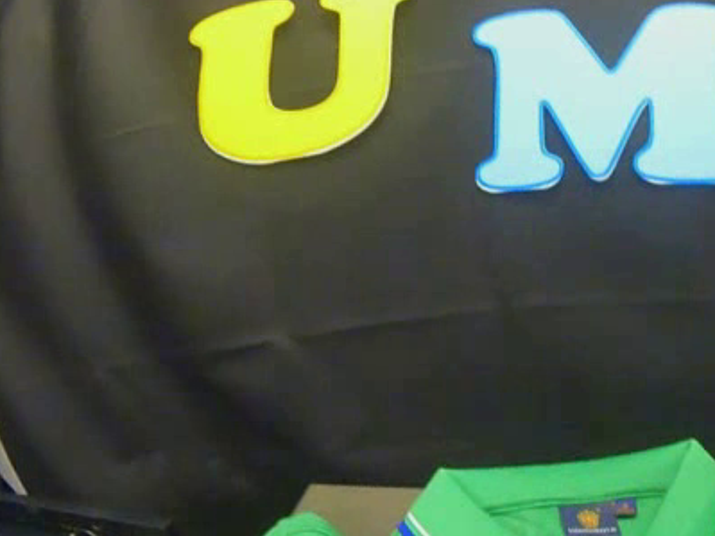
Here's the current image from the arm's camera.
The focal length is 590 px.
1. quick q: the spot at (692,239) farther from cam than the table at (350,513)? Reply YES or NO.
YES
